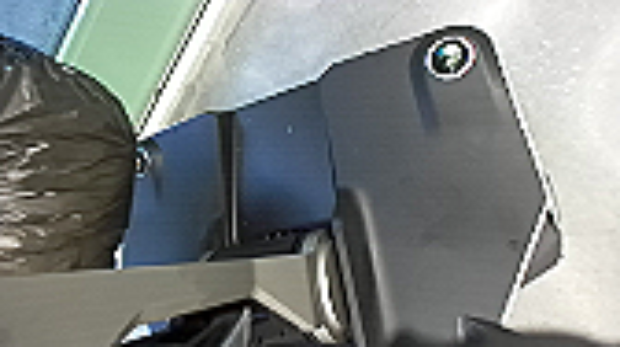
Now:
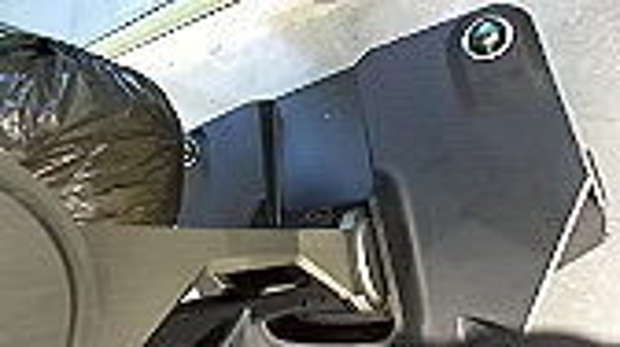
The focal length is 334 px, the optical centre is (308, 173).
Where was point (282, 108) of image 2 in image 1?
[243, 120]
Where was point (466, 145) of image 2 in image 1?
[430, 165]
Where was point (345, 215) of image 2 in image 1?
[307, 238]
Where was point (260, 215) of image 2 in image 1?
[215, 234]
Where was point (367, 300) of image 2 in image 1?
[330, 333]
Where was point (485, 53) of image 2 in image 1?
[448, 72]
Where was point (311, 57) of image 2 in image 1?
[276, 68]
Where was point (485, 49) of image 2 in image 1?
[448, 68]
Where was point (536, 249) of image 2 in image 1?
[499, 270]
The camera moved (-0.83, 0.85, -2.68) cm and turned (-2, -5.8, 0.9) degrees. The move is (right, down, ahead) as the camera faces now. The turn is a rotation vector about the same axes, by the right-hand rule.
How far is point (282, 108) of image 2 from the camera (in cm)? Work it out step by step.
In image 1: (243, 120)
Lens distortion: small
Corrected for the turn = (243, 120) rotated by (2, 5.8, -0.9) degrees = (276, 110)
Disparity in x = 276 - 282 = -6 px, too small to triangulate
Estimated depth ≈ 60.7 cm
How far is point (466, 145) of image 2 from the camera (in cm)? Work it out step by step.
In image 1: (430, 165)
Lens distortion: small
Corrected for the turn = (430, 165) rotated by (2, 5.8, -0.9) degrees = (470, 150)
Disparity in y = 150 - 145 = 5 px, too small to triangulate
Estimated depth ≈ 42.1 cm
